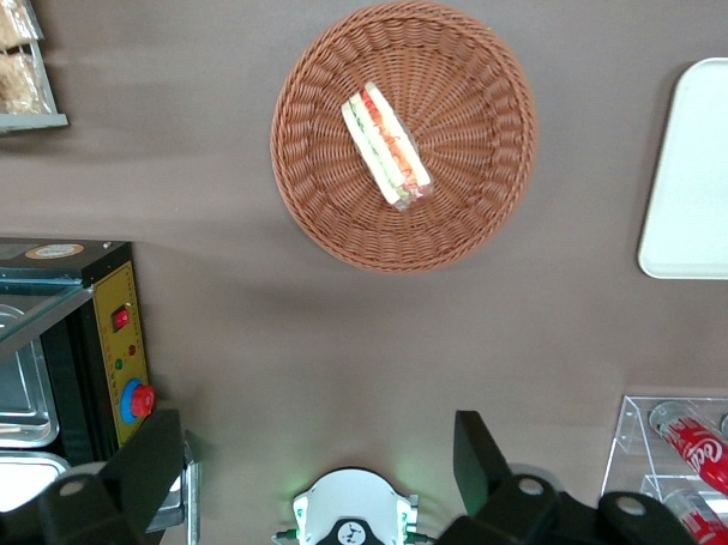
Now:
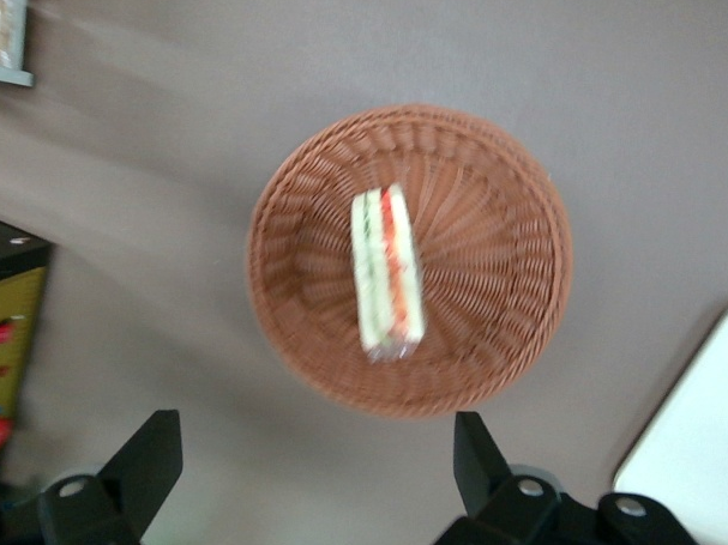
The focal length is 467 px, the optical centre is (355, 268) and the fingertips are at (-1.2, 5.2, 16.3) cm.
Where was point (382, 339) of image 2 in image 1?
[401, 194]
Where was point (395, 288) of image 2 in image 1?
[396, 154]
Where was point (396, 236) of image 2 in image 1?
[384, 118]
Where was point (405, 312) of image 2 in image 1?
[410, 167]
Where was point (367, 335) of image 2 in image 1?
[389, 197]
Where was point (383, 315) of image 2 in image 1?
[395, 177]
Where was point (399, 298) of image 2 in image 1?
[403, 160]
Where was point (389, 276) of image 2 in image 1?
[389, 148]
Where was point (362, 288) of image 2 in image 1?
[373, 165]
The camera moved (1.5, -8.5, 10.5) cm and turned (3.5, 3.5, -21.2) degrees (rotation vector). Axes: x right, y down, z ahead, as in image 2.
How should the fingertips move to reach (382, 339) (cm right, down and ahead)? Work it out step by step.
Match in image 1: (401, 194)
Lens distortion: small
Corrected for the turn = (401, 194) rotated by (-3.5, -3.5, 21.2) degrees = (391, 239)
Shift in y = 239 − 339 = -100 px
Pixels from centre = 239 − 268 = -29 px
Depth = (focal length × move down − pixels from centre × move ahead) ÷ shift = (467 × (-8.5) − (-29) × 10.5) ÷ (-100) = (-3969.5 − (-304.5)) ÷ (-100) = -3665 ÷ (-100) = 36.6 cm
Right of the camera = (x − centre x) × depth ÷ focal length = (382 − 355) × 36.6 ÷ 467 = 2.1 cm
Down from the camera = (y − centre y) × depth ÷ focal length = (339 − 268) × 36.6 ÷ 467 = 5.6 cm
Offset = (right, down, depth) − fingertips = (2.1, 5.6, 36.6) − (-1.2, 5.2, 16.3) = (3.3, 0.4, 20.3) cm
Between the fingers? no
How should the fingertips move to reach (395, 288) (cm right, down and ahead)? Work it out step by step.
Match in image 1: (396, 154)
Lens distortion: small
Corrected for the turn = (396, 154) rotated by (-3.5, -3.5, 21.2) degrees = (400, 201)
Shift in y = 201 − 288 = -87 px
Pixels from centre = 201 − 268 = -67 px
Depth = (focal length × move down − pixels from centre × move ahead) ÷ shift = (467 × (-8.5) − (-67) × 10.5) ÷ (-87) = (-3969.5 − (-703.5)) ÷ (-87) = -3266 ÷ (-87) = 37.5 cm
Right of the camera = (x − centre x) × depth ÷ focal length = (395 − 355) × 37.5 ÷ 467 = 3.2 cm
Down from the camera = (y − centre y) × depth ÷ focal length = (288 − 268) × 37.5 ÷ 467 = 1.6 cm
Offset = (right, down, depth) − fingertips = (3.2, 1.6, 37.5) − (-1.2, 5.2, 16.3) = (4.4, -3.6, 21.2) cm
Between the fingers? no
